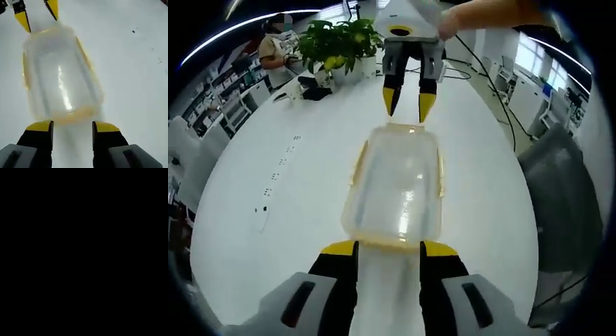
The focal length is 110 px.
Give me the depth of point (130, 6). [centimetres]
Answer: Measured from the camera, point (130, 6) is 36.4 centimetres away.
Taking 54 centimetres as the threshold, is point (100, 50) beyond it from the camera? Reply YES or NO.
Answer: NO
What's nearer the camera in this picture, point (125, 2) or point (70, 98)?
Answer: Of point (125, 2) and point (70, 98), the lower depth value goes to point (70, 98).
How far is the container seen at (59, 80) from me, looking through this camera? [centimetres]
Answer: The container seen at (59, 80) appears at a camera distance of 23.0 centimetres.
